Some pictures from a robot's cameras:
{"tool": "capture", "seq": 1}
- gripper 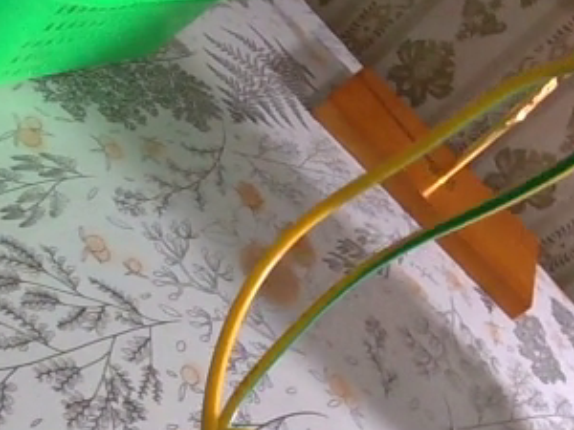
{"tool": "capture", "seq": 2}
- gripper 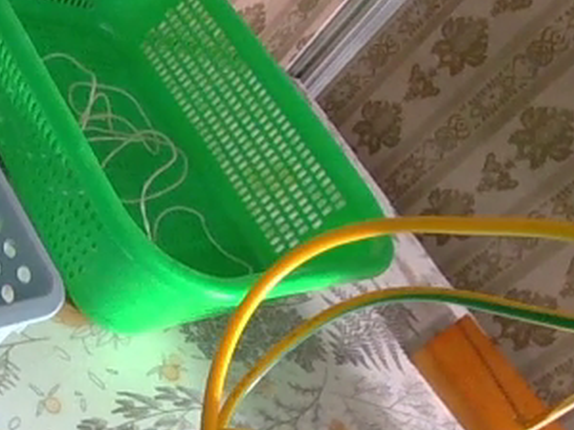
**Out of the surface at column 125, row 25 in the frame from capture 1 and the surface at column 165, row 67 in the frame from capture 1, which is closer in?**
surface at column 125, row 25 in the frame from capture 1

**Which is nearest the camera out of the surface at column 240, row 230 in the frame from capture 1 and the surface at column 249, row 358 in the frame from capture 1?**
surface at column 249, row 358 in the frame from capture 1

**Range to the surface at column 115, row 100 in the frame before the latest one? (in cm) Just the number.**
39.6

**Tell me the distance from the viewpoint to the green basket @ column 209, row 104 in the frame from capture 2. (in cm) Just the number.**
63.0

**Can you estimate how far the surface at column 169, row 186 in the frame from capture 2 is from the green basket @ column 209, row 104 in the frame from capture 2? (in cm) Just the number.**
9.7

